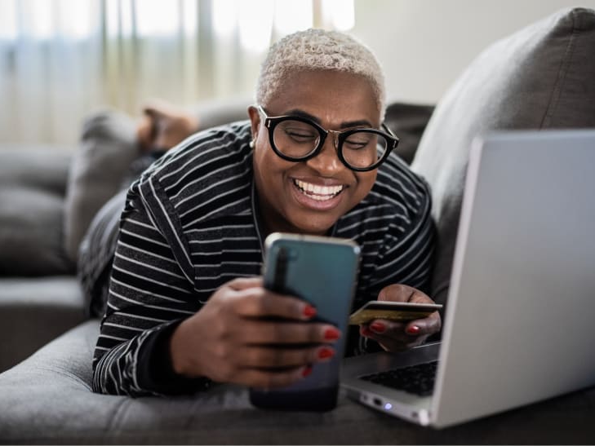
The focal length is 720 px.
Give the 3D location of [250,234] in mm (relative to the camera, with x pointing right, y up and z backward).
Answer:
(-73, -18, -1120)

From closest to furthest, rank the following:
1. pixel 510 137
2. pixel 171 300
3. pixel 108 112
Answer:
pixel 510 137 < pixel 171 300 < pixel 108 112

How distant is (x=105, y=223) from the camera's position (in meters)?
1.68

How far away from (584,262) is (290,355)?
311 mm

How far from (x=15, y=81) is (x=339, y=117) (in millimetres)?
2407

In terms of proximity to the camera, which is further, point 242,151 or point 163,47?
point 163,47

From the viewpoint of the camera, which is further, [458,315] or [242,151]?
[242,151]

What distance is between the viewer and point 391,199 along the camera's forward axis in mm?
1289

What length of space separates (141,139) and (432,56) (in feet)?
3.34

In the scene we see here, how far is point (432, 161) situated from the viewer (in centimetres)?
147

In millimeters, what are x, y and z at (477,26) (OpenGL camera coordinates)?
(525, 573, -2070)

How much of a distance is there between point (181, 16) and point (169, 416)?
93.7 inches

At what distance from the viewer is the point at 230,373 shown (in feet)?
2.44

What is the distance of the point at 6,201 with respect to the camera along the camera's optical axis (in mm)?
2271

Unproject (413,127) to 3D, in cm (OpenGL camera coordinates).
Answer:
(29, 24, -179)

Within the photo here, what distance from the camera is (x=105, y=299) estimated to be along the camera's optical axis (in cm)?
156

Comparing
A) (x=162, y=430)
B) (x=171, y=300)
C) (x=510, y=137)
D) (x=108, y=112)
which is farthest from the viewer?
(x=108, y=112)

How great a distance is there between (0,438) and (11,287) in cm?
130

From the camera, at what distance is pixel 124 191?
1.95 m

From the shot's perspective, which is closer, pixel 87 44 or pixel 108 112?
pixel 108 112

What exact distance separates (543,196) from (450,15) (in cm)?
173

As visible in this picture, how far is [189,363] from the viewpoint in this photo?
803mm

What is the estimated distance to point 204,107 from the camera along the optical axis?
7.44 feet
